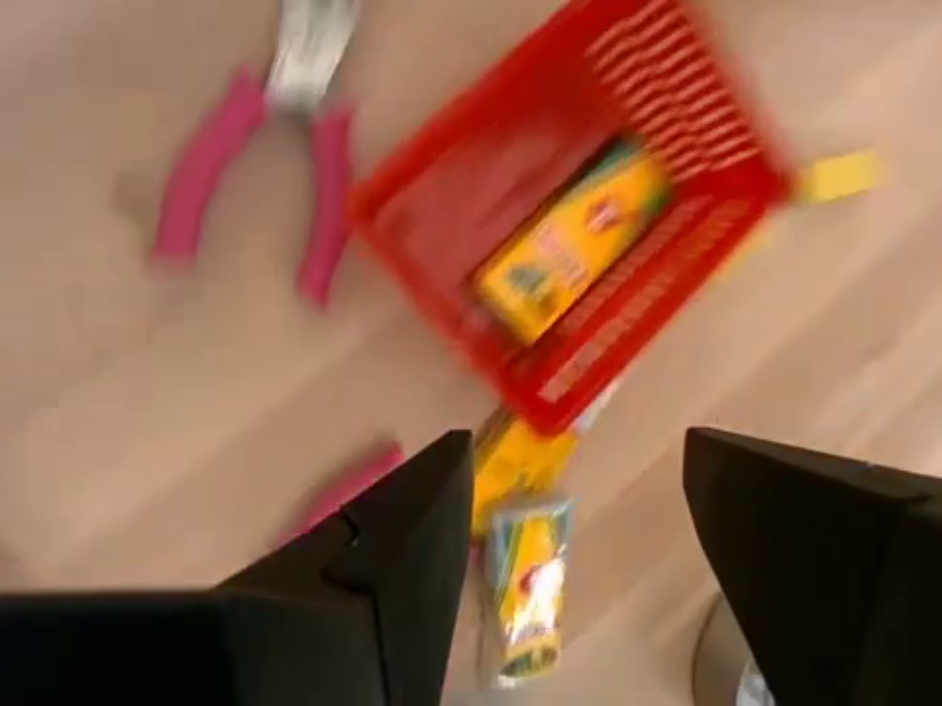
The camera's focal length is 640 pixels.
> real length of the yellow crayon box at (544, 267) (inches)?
About 3.9 in.
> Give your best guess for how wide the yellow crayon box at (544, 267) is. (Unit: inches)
1.4 in or so.
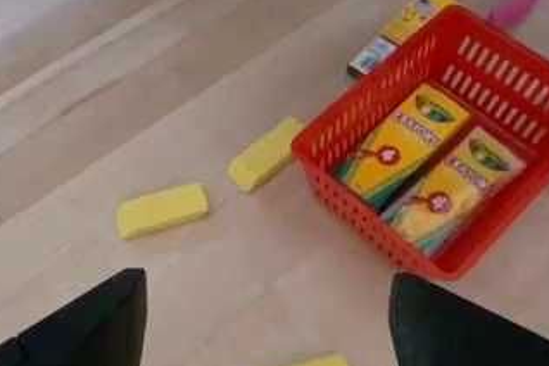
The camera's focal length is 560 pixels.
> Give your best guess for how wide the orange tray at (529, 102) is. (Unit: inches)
6.0 in or so.
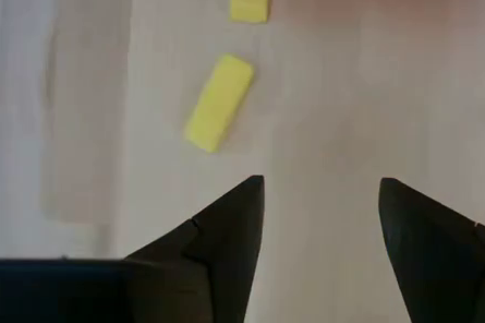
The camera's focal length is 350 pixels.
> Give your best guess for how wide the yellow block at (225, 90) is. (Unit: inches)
0.9 in or so.
